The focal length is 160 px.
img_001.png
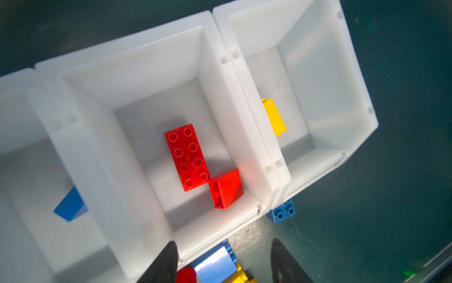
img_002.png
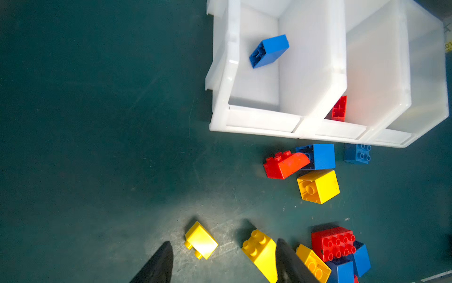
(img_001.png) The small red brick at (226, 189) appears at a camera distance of 17.5 cm.
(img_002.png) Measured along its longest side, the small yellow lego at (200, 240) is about 3.4 cm.
